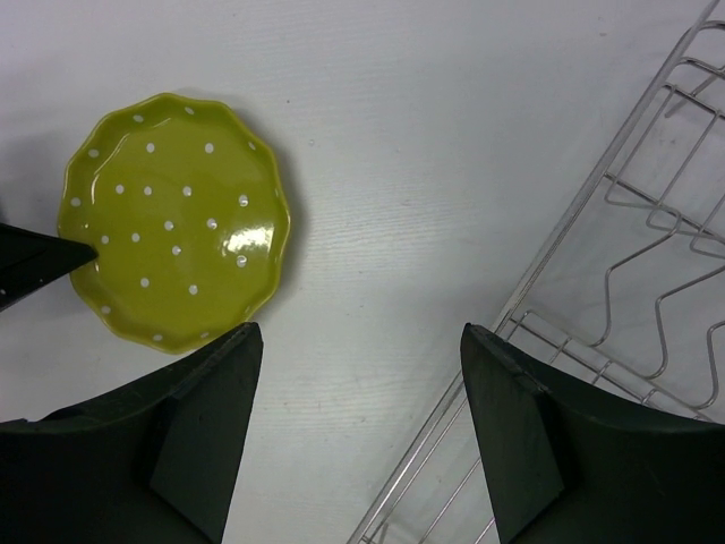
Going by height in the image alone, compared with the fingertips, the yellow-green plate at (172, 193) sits higher.
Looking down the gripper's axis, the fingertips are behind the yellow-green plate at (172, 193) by 7.5 inches.
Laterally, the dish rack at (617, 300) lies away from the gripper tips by 7.0 inches to the right.
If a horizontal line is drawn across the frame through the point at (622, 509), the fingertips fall above it.
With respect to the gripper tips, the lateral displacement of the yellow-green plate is 5.8 inches to the left.
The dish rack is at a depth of 11.9 inches.
